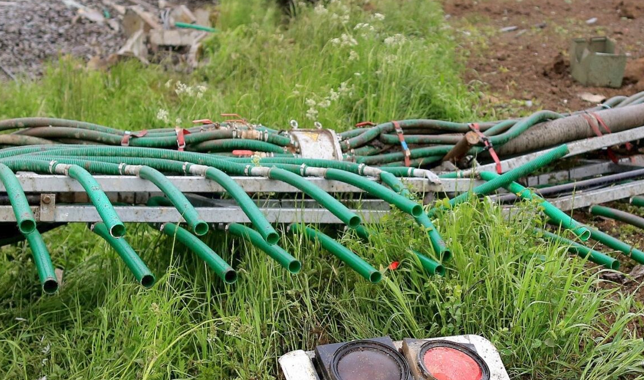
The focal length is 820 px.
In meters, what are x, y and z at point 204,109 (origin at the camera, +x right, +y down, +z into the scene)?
(-0.82, -0.57, 5.96)

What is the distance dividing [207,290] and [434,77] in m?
3.38

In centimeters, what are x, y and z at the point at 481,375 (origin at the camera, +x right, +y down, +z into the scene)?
(57, 66, 288)

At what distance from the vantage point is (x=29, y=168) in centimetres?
353

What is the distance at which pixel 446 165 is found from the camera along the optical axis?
4.56 metres

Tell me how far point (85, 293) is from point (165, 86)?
349 centimetres

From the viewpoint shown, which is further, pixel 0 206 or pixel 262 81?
pixel 262 81

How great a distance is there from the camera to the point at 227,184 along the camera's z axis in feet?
11.6

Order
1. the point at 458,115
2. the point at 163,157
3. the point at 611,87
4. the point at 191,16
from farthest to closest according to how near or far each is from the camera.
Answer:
1. the point at 191,16
2. the point at 611,87
3. the point at 458,115
4. the point at 163,157

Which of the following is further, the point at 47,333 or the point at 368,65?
the point at 368,65

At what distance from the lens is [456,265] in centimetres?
334

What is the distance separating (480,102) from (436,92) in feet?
2.48

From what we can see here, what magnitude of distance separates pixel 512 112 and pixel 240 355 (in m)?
3.90

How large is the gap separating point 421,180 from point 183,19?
22.9 ft

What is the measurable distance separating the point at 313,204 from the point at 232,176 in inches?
15.5

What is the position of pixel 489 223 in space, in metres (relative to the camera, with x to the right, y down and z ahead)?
(0.75, 0.15, 3.58)

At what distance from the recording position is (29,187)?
343 cm

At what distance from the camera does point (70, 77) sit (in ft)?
22.8

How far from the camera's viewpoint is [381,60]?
6360 millimetres

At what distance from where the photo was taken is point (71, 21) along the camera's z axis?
1149 cm

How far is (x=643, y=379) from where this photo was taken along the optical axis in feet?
9.77

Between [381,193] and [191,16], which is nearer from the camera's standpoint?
[381,193]

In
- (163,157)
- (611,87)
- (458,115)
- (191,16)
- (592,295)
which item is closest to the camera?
(592,295)
